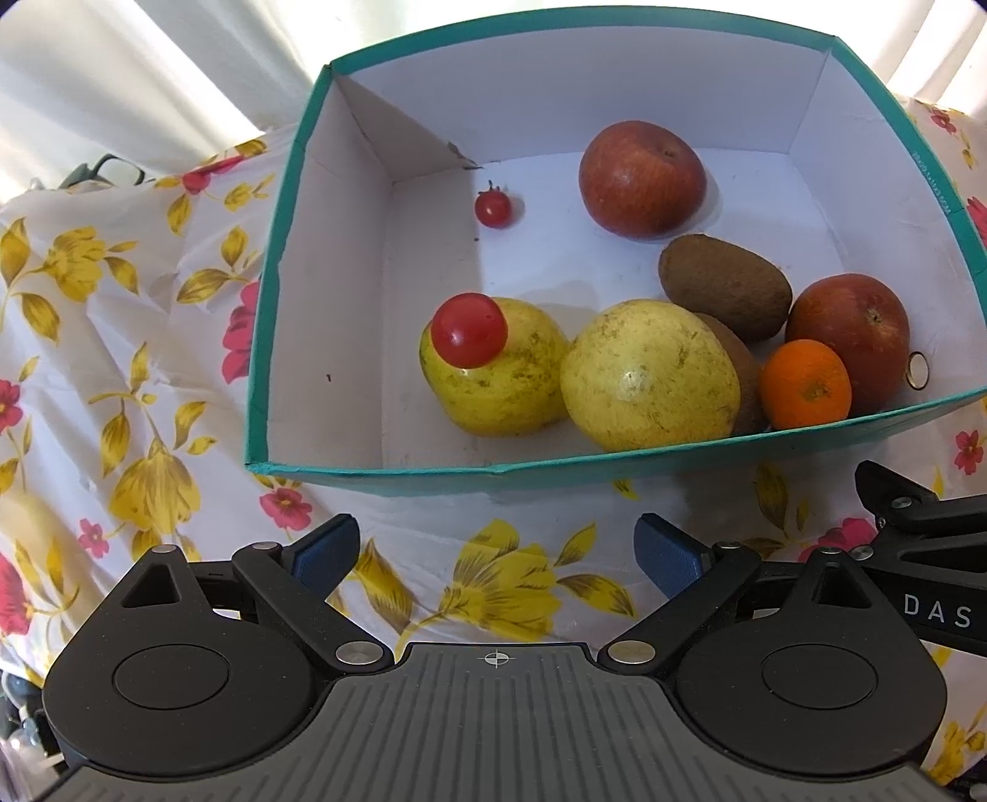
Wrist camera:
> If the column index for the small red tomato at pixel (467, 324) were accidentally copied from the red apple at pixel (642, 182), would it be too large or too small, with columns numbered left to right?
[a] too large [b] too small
[a]
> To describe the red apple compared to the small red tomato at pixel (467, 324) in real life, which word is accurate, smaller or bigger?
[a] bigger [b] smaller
[a]
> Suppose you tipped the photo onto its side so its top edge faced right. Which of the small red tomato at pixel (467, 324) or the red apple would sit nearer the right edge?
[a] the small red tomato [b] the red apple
[b]
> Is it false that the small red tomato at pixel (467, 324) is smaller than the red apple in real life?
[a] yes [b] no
[b]
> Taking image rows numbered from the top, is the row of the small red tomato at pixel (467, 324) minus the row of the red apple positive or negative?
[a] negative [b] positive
[b]
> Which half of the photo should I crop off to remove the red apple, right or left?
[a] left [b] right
[b]
